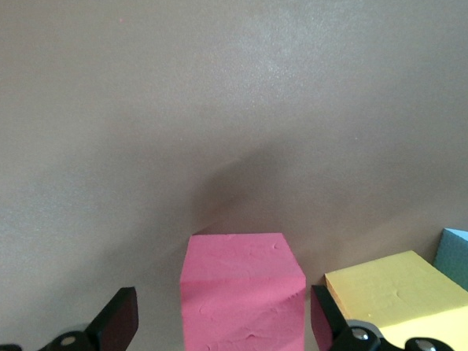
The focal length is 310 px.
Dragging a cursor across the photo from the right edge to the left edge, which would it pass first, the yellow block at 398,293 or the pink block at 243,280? the yellow block
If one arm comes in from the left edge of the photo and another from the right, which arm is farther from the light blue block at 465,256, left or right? left
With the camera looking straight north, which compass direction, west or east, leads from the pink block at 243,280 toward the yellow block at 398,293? east
